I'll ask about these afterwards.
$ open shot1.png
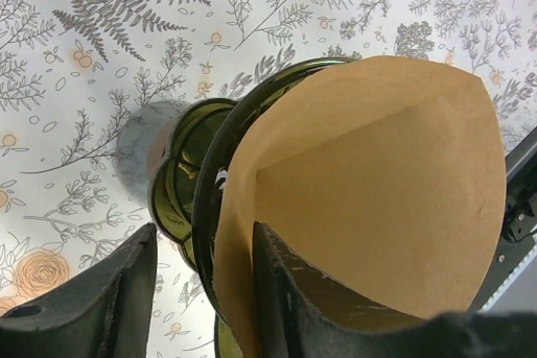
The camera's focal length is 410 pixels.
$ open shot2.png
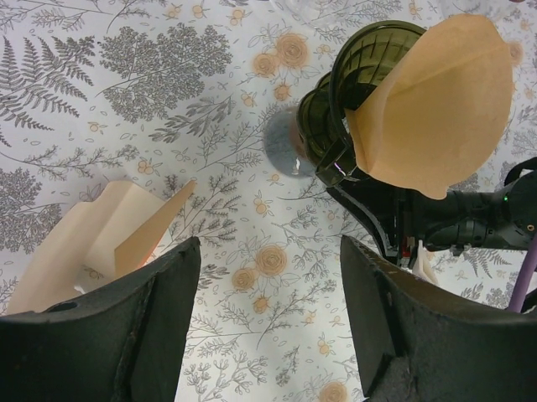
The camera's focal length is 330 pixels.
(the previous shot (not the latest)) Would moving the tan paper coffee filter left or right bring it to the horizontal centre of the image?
left

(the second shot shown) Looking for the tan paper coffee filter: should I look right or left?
right

